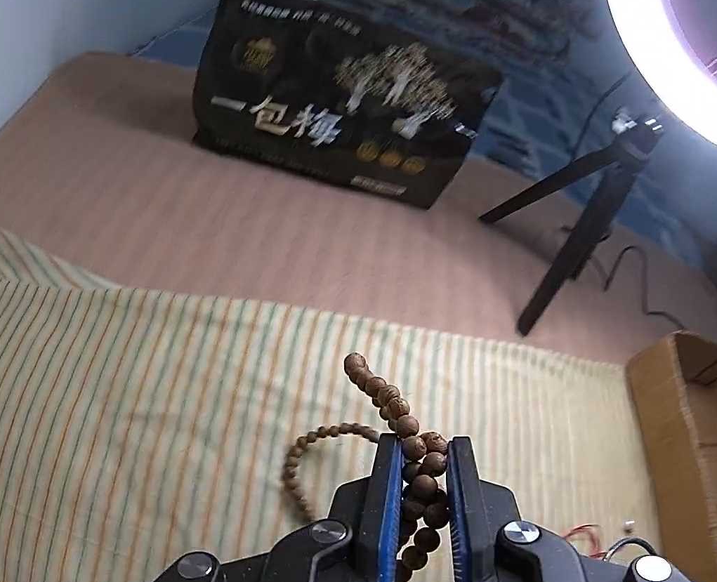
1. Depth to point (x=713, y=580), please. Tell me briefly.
Estimated at 6.8 in.
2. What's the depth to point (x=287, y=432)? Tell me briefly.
Roughly 9.3 in from the viewpoint.
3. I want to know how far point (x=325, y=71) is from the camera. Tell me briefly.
That's 12.3 in.
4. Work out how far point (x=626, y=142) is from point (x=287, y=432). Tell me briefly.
Just about 12.2 in.
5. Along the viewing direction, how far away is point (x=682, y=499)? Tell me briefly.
Point (x=682, y=499) sits about 9.2 in away.
